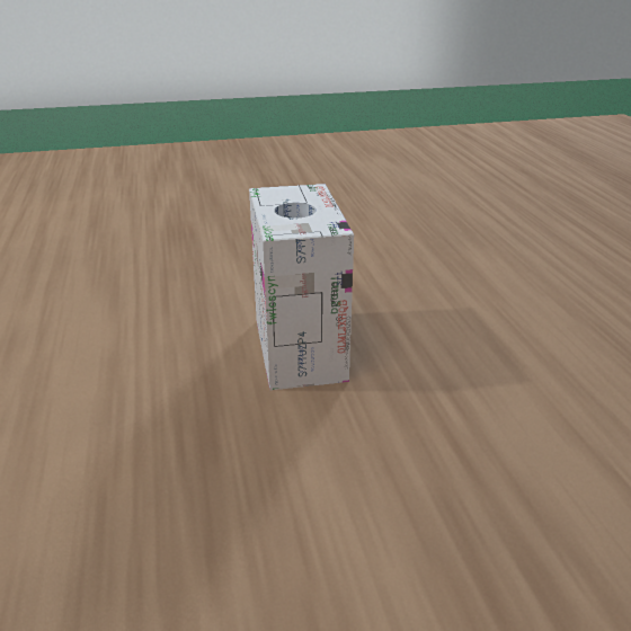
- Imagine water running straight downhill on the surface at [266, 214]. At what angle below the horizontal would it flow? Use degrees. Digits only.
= 0
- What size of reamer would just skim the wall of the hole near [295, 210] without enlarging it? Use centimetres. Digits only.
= 2.0
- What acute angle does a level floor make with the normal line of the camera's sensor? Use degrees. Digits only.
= 31
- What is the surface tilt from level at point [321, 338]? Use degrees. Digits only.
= 90
